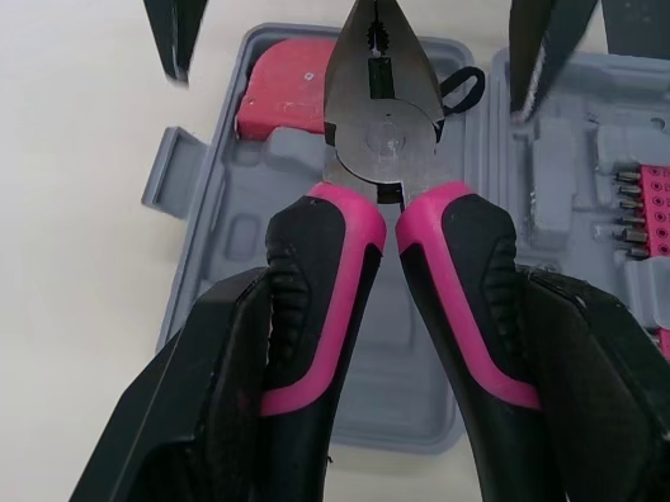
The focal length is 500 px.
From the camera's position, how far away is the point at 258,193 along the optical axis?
230 mm

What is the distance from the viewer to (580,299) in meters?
0.07

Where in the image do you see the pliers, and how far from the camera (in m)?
(380, 119), 0.114 m

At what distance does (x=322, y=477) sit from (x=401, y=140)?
2.77 inches

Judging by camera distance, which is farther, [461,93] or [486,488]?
[461,93]

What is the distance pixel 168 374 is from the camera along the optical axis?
0.06m

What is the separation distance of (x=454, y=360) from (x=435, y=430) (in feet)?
0.39

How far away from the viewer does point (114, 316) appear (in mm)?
222

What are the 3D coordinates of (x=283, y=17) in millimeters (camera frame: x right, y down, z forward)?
(-30, -136, 286)

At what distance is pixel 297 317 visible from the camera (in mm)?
85

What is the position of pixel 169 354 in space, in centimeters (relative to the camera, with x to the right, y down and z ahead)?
(-2.2, 1.4, 6.9)

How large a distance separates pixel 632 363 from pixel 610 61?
9.14 inches

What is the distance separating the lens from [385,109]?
0.12 metres

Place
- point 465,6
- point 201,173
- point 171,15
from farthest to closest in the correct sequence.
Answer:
1. point 465,6
2. point 201,173
3. point 171,15

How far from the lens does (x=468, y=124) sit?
0.23 meters

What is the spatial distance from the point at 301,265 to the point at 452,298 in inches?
1.13

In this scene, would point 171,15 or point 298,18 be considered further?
point 298,18

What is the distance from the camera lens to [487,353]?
0.08m
